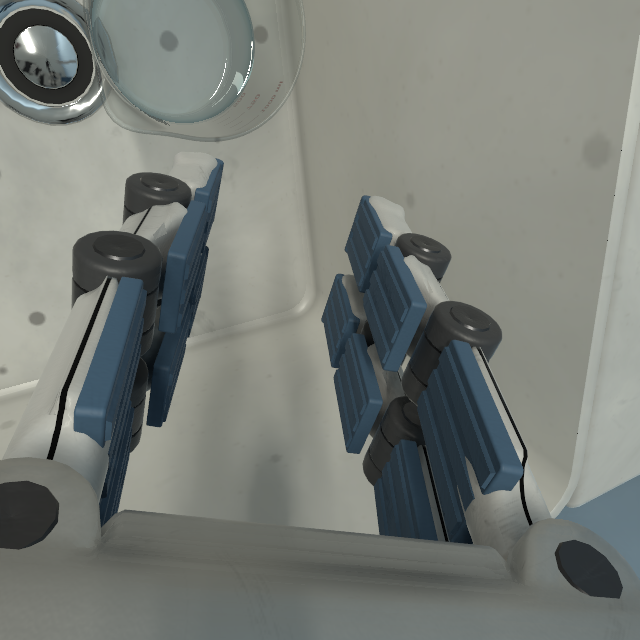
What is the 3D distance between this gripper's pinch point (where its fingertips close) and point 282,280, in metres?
0.37

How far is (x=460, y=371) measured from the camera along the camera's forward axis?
0.301 ft

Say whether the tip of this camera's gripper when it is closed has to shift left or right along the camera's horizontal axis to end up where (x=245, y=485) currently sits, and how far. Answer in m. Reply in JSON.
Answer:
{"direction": "left", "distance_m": 0.037}

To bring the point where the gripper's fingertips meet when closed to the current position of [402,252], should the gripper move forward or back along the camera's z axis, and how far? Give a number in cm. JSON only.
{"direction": "back", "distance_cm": 1.8}

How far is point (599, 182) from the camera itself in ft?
0.74

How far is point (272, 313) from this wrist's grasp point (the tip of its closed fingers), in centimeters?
37.8

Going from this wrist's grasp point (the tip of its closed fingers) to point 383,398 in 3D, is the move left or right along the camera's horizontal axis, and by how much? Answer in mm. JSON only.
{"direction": "right", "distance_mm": 28}

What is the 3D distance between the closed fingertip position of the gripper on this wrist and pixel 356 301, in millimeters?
26

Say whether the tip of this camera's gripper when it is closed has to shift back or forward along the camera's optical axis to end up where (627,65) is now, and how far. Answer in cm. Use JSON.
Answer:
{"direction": "forward", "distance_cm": 5.4}

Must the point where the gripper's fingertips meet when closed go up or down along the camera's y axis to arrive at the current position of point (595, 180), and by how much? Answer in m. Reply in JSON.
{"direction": "up", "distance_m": 0.050}

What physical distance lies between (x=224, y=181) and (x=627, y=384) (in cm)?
34.6

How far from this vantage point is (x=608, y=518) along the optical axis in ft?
1.42

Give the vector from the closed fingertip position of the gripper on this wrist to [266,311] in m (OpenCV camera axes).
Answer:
(-0.042, 0.003, 0.372)

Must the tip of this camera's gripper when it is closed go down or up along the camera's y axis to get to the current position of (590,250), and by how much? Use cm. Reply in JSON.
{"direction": "up", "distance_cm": 2.0}

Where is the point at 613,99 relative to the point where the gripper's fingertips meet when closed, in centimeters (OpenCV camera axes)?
(13.3, -7.9, 6.3)

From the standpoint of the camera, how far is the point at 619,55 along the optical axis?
0.20 metres

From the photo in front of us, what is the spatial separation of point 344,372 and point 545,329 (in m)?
0.18

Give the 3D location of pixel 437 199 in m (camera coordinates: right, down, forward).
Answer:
(0.074, -0.076, 0.324)

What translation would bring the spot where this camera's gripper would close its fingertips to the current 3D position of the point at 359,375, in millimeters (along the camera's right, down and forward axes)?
(22, 26, -17)

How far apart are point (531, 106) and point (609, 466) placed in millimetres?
210
